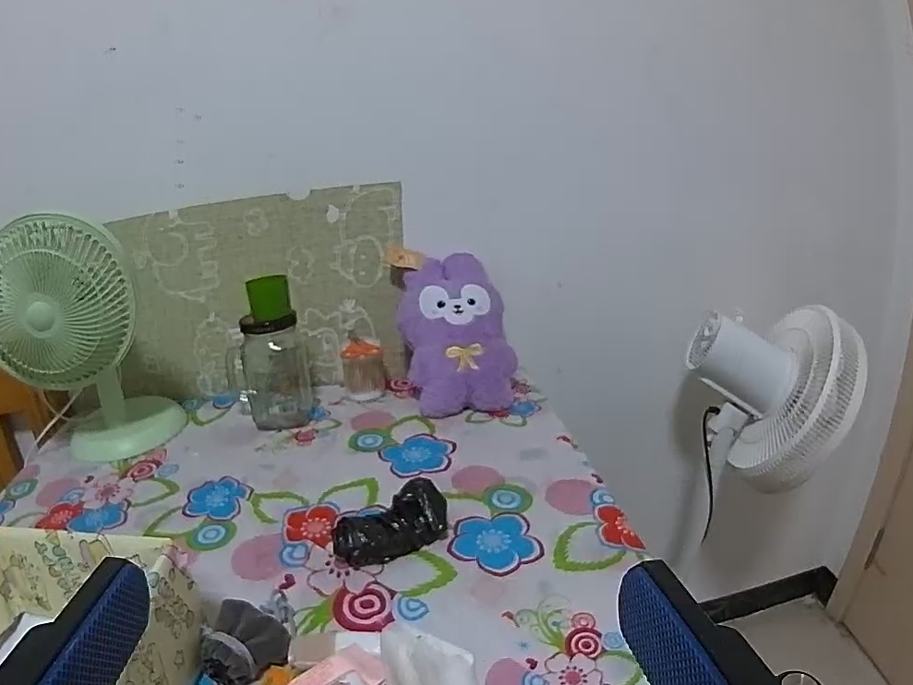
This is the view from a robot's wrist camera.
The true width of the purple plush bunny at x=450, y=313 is 12 cm.
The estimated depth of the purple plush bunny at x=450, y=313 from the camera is 69 cm.
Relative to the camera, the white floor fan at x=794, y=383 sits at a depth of 63 cm.
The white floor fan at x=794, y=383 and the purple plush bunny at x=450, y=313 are 49 cm apart.
